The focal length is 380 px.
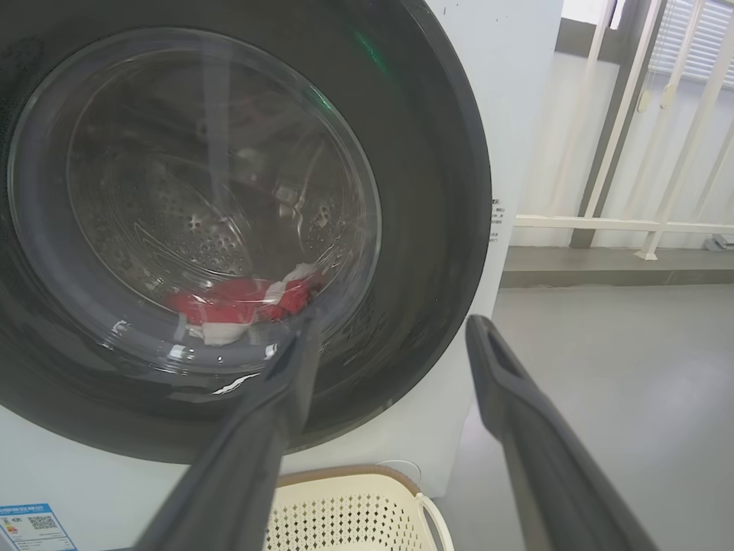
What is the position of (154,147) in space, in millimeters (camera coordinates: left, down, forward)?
(199, -120, 350)

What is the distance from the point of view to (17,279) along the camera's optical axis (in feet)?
1.044

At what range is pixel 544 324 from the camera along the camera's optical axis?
1084mm

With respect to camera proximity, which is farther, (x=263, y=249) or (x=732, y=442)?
(x=732, y=442)

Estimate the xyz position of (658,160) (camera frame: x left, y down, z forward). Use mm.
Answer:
(-1124, -444, 1311)

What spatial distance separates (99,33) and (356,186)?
0.712ft

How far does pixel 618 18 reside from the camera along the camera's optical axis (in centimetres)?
112.4

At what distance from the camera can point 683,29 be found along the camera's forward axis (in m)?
1.112

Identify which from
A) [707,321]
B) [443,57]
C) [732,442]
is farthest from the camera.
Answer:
[707,321]

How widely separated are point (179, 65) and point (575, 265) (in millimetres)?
1394

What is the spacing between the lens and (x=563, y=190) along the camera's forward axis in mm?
1380

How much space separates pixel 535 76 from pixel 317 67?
0.198m

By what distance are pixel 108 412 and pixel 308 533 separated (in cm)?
31.3

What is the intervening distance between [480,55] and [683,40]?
4.677 feet

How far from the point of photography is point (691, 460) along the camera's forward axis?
659mm

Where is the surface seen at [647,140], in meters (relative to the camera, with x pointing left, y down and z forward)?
(-1.055, -0.507, 1.279)

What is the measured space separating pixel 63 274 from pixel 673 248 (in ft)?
6.425

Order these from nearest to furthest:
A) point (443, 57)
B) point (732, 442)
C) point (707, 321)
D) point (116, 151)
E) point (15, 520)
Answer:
point (443, 57) → point (116, 151) → point (15, 520) → point (732, 442) → point (707, 321)

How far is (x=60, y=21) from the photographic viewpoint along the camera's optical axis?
23.3cm

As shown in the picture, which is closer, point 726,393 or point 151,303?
point 151,303

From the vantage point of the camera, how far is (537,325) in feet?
3.528

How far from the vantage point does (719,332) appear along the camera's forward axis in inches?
40.98

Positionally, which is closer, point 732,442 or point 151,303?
point 151,303
